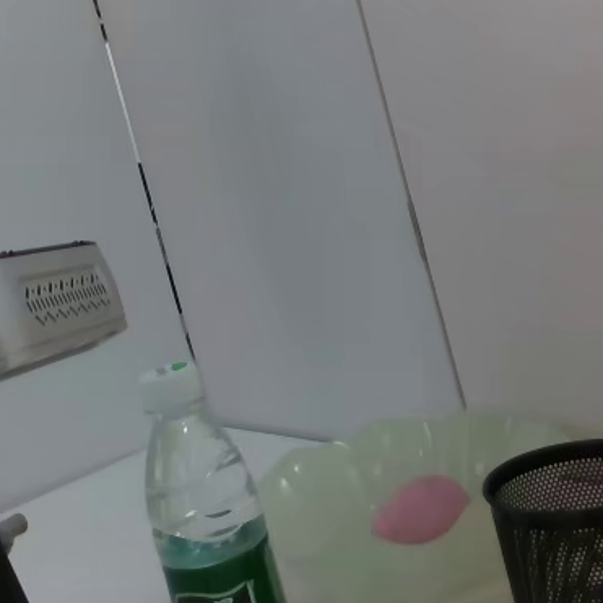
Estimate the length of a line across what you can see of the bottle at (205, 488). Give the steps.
Actual size ≈ 5.7 cm
Edge pixels: (146, 504), (250, 477)
Size in pixels = √((250 - 146)² + (504 - 477)²) = 107 px
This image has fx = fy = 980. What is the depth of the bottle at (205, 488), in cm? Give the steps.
Distance = focal length · actual size / size in pixels = 980 · 5.7 / 107 = 52.2 cm
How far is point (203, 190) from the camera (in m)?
0.996
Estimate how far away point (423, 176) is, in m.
0.734
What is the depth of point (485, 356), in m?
0.729
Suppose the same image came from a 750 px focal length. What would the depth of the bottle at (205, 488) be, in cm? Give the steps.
Distance = focal length · actual size / size in pixels = 750 · 5.7 / 107 = 40.0 cm
